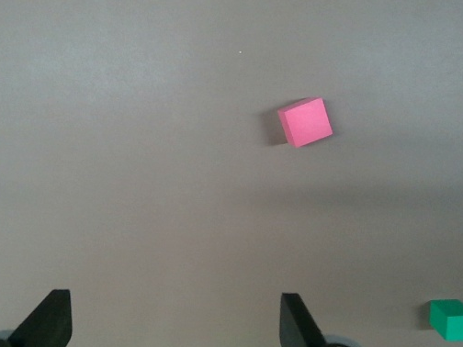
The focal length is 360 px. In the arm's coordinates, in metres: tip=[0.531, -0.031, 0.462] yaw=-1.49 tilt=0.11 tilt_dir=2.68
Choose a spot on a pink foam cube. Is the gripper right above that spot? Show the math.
Pink foam cube: pixel (304, 118)
Going straight down, the gripper lands at: (208, 164)
Gap right in the picture ≈ 0.150 m
Gap up in the picture ≈ 0.078 m
Picture right, in the arm's axes = (cos(yaw), sin(yaw)) = (cos(-1.49), sin(-1.49)) = (0.081, -0.997)
Picture up, in the arm's axes = (-sin(yaw), cos(yaw)) = (0.997, 0.081)
Move = gap right × picture right + gap up × picture up = 0.150 × (0.081, -0.997) + 0.078 × (0.997, 0.081) = (0.090, -0.143) m
Goal = tip + move = (0.531, -0.031) + (0.090, -0.143) = (0.621, -0.174) m
Distance to move = √(0.090² + (-0.143)²) = 0.169 m
Lined up (within 0.02 m)? 0.169 ≥ 0.02, so no
